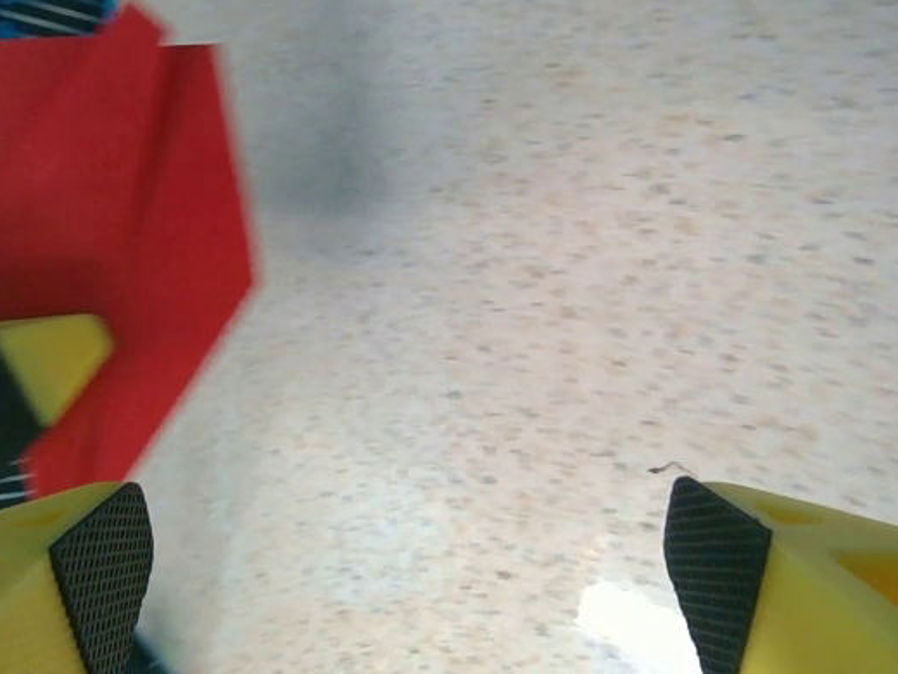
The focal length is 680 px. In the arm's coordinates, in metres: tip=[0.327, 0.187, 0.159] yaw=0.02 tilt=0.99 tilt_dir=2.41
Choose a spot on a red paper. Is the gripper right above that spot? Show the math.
Red paper: pixel (158, 263)
Going straight down, the gripper lands at: (801, 435)
Gap right in the image ≈ -0.174 m
Gap up in the image ≈ 0.059 m
Image right, in the arm's axes = (cos(yaw), sin(yaw)) = (cos(0.02), sin(0.02)) = (1.000, 0.020)
Image up, in the arm's axes = (-sin(yaw), cos(yaw)) = (-0.020, 1.000)
Move = gap right × image right + gap up × image up = -0.174 × (1.000, 0.020) + 0.059 × (-0.020, 1.000) = (-0.175, 0.056) m
New position = tip + move = (0.327, 0.187) + (-0.175, 0.056) = (0.152, 0.243) m
Length of the move = √((-0.175)² + 0.056²) = 0.184 m
Lined up (within 0.02 m)? 0.184 ≥ 0.02, so no
